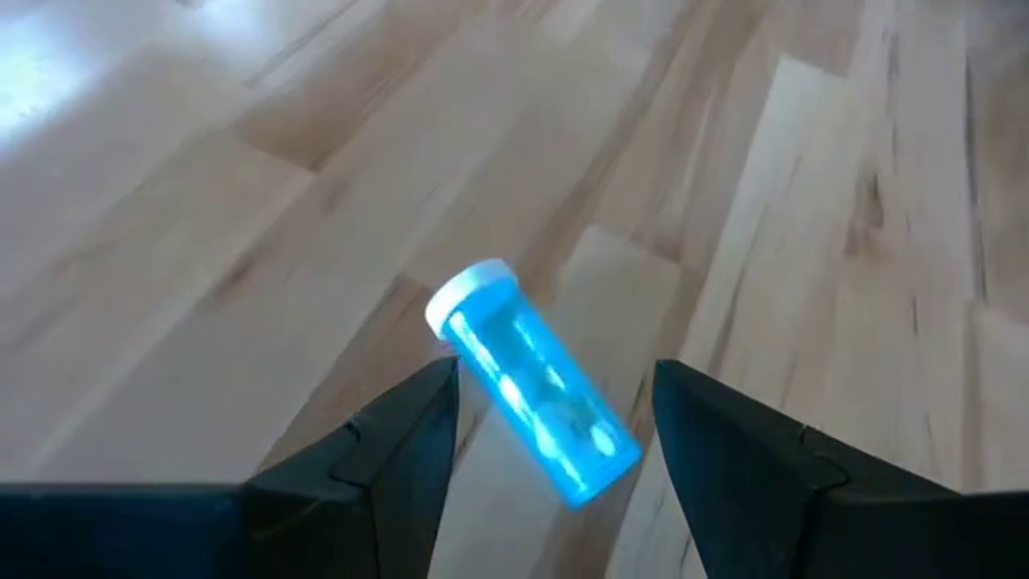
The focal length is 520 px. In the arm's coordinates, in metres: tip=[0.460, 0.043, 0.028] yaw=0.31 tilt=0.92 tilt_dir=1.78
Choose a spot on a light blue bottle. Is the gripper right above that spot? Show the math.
Light blue bottle: at (531, 386)
Going straight down, the gripper lands at: (547, 420)
Gap right in the picture ≈ -0.005 m
Gap up in the picture ≈ 0.008 m
Picture right, in the arm's axes = (cos(yaw), sin(yaw)) = (cos(0.31), sin(0.31)) = (0.952, 0.305)
Picture up, in the arm's axes = (-sin(yaw), cos(yaw)) = (-0.305, 0.952)
Move = gap right × picture right + gap up × picture up = -0.005 × (0.952, 0.305) + 0.008 × (-0.305, 0.952) = (-0.007, 0.006) m
New position = tip + move = (0.460, 0.043) + (-0.007, 0.006) = (0.453, 0.049) m
Length of the move = √((-0.007)² + 0.006²) = 0.009 m
Lined up (within 0.02 m)? 0.009 < 0.02, so yes
